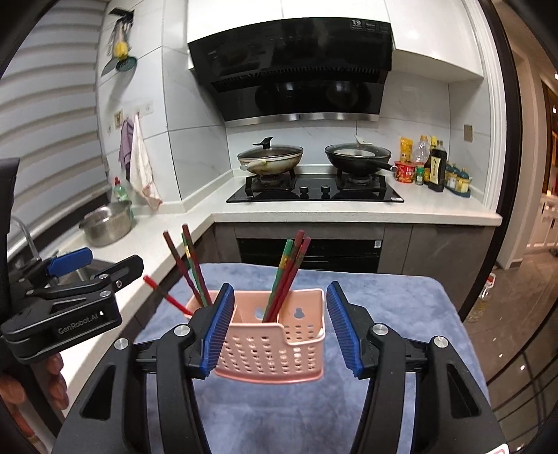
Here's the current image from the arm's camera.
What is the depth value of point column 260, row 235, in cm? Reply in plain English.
The depth of point column 260, row 235 is 86.7 centimetres.
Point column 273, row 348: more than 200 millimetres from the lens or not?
yes
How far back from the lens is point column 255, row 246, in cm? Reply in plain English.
Along the camera's viewing axis, point column 255, row 246 is 90.4 centimetres out.
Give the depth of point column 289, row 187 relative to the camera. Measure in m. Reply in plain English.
Point column 289, row 187 is at a depth of 0.999 metres.
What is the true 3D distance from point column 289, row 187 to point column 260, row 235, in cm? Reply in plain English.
Measured point to point, point column 289, row 187 and point column 260, row 235 are 28.6 centimetres apart.
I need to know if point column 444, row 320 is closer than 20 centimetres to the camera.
no
